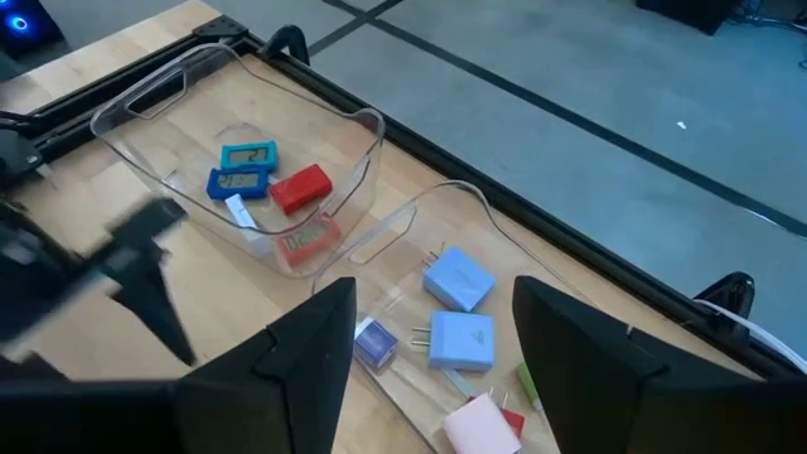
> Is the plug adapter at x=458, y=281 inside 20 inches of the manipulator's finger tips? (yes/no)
Yes.
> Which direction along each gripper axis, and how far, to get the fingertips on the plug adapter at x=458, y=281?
Right 1.7 inches, down 5.3 inches, forward 9.9 inches.
